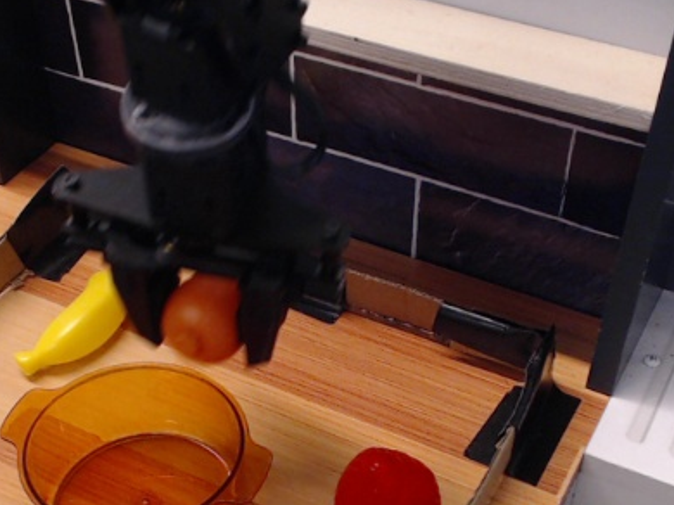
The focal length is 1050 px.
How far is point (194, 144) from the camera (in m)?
0.306
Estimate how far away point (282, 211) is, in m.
0.354
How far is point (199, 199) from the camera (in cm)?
33.2
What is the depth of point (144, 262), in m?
0.367
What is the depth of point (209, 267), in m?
0.369
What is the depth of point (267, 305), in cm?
36.2
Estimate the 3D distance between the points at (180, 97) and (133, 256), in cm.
7.9
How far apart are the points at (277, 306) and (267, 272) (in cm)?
1.3
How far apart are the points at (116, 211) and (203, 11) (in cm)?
8.6
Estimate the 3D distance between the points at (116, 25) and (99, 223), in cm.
8.9
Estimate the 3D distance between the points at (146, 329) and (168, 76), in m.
0.123
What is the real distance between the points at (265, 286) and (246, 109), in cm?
6.3
